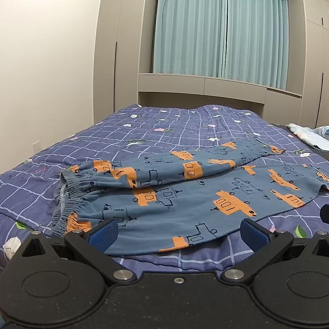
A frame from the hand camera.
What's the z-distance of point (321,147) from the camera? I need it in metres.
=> 0.805 metres
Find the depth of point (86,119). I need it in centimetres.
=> 194.4 centimetres
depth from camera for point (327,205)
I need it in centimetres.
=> 13.0 centimetres
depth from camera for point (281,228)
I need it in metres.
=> 0.212 metres
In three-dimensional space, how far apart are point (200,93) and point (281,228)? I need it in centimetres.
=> 183.1 centimetres
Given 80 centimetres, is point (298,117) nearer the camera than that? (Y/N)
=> N
